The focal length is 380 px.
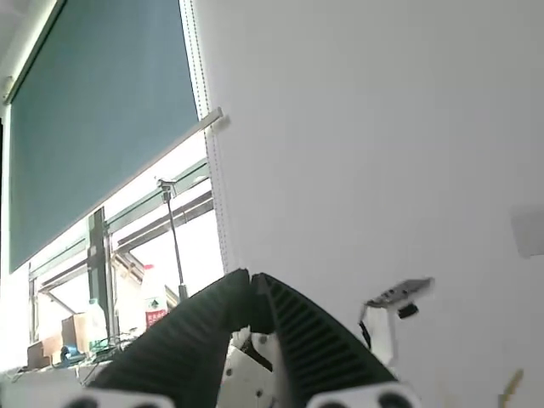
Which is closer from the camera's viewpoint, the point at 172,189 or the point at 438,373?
the point at 438,373

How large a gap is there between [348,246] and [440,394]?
257mm

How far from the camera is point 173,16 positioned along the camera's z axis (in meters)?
1.145

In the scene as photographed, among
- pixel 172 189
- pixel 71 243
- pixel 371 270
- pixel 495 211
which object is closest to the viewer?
pixel 495 211

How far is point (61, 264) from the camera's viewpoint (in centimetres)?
172.1

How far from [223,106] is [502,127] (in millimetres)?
625

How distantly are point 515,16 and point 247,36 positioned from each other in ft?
1.885

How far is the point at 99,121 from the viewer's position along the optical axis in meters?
1.392

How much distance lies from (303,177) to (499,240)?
1.179ft

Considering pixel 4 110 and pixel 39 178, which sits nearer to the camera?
pixel 39 178

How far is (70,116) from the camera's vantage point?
155.0 cm

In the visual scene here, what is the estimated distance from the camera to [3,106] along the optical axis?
2.107m

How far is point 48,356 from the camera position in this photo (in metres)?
1.514

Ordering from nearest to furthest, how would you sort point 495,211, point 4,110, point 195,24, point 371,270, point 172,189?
point 495,211
point 371,270
point 195,24
point 172,189
point 4,110

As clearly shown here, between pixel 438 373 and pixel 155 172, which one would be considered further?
pixel 155 172

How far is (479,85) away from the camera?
1.862ft

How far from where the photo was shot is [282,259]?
2.518 ft

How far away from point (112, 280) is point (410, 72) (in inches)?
50.52

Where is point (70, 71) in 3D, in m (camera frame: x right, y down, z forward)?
(-0.868, -0.550, 1.594)

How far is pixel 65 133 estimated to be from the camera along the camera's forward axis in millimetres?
1566

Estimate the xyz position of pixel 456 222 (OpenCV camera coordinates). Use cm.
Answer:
(25.8, 2.6, 56.1)

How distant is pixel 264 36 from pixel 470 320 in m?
0.714

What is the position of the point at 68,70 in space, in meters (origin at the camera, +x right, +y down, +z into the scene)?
(-0.886, -0.559, 1.608)
